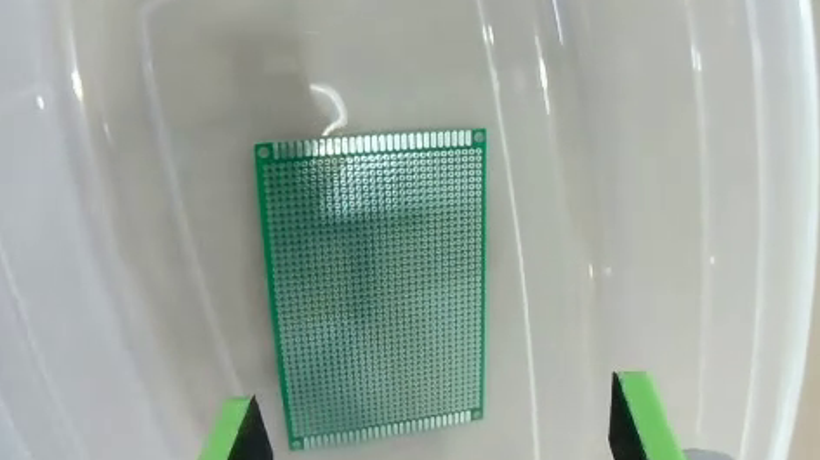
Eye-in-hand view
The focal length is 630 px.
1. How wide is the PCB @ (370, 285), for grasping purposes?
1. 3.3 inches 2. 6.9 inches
1
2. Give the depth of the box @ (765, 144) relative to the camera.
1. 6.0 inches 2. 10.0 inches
1
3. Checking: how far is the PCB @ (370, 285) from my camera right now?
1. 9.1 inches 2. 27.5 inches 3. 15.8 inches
1
